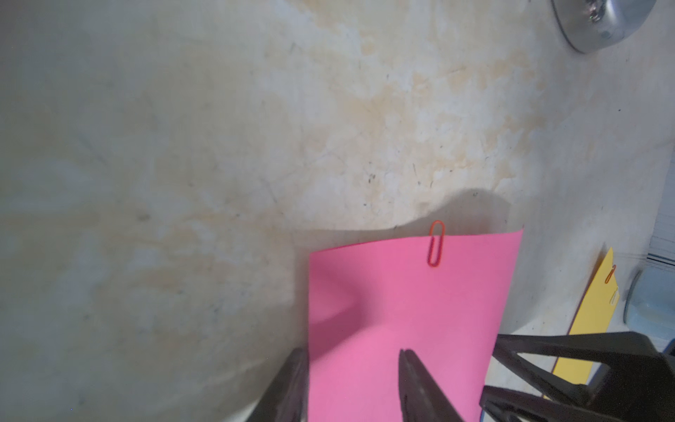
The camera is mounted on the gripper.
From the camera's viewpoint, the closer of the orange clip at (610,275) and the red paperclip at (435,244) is the red paperclip.
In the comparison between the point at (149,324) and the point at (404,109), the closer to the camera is the point at (149,324).
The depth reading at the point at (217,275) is 7.1 cm.
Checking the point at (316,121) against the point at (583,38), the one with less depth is the point at (316,121).
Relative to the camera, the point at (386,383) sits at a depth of 11.0 cm.
